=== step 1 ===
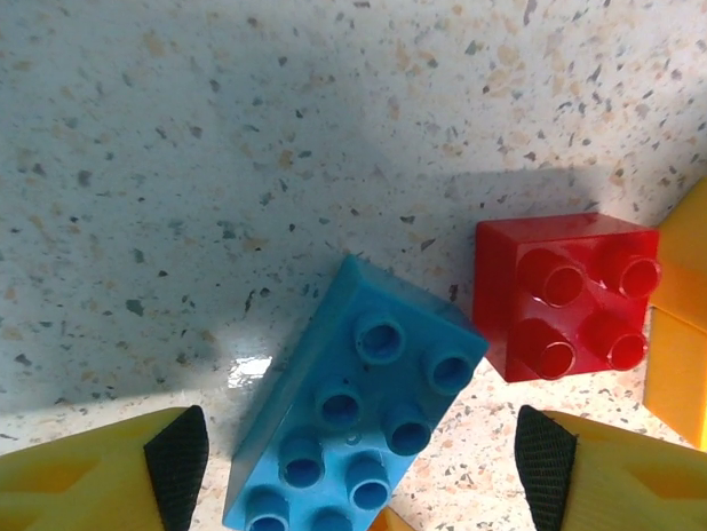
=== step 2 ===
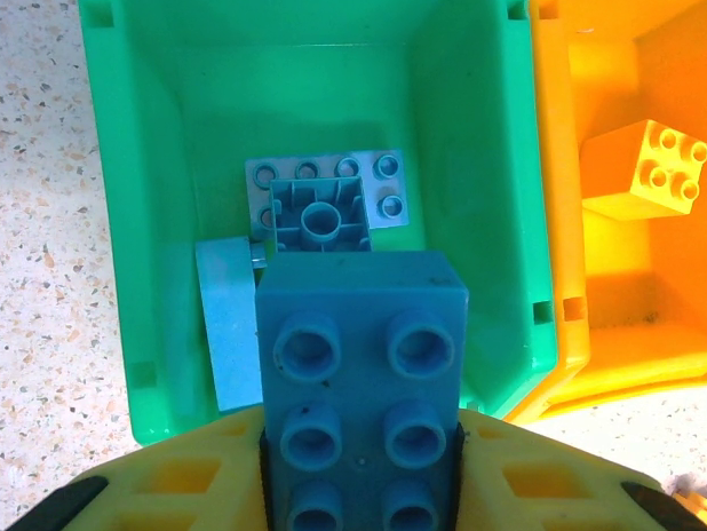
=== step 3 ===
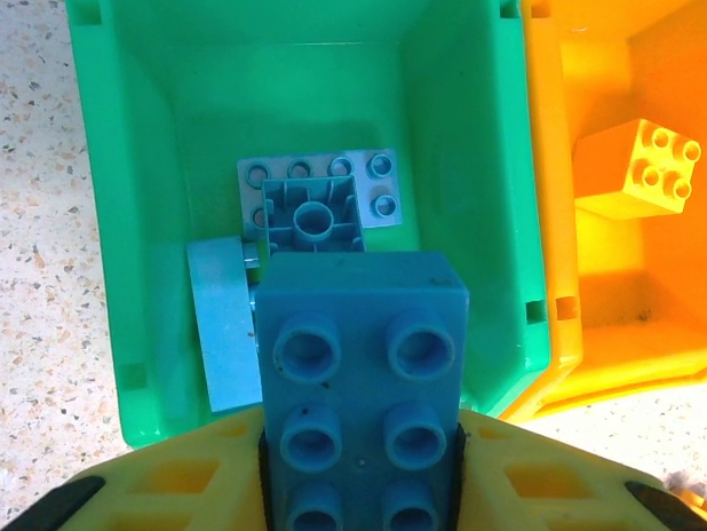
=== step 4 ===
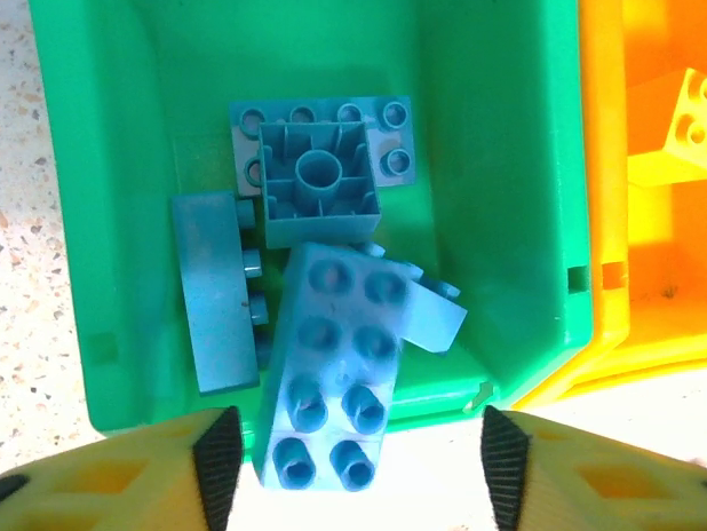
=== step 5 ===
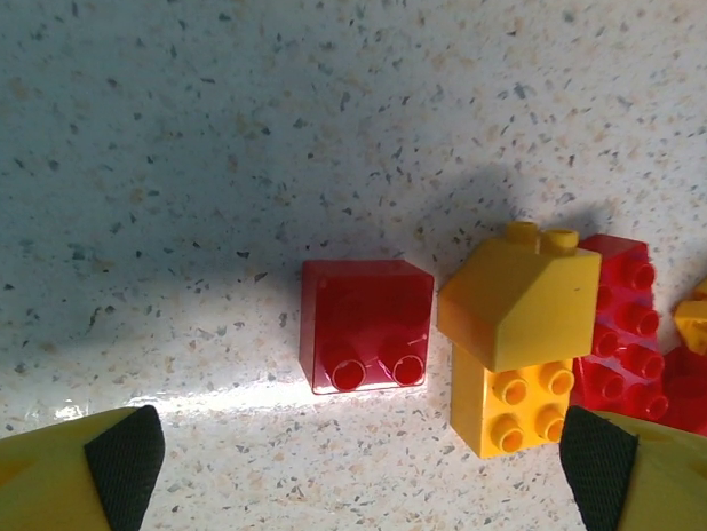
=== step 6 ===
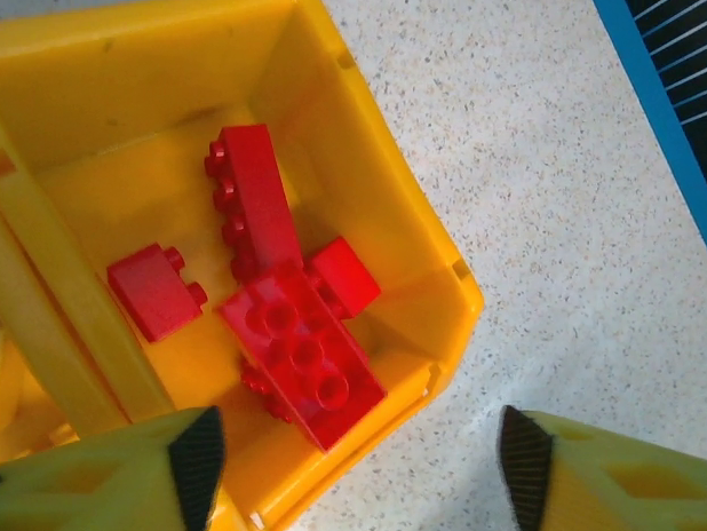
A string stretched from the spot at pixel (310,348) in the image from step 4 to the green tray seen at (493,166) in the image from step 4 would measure 7.9 centimetres.
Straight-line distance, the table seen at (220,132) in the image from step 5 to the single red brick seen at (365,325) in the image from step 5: 6.1 centimetres.
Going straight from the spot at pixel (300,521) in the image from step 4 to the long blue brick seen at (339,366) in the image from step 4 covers 10.4 centimetres.
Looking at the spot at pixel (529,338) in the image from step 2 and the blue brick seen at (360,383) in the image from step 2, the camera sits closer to the blue brick seen at (360,383) in the image from step 2.
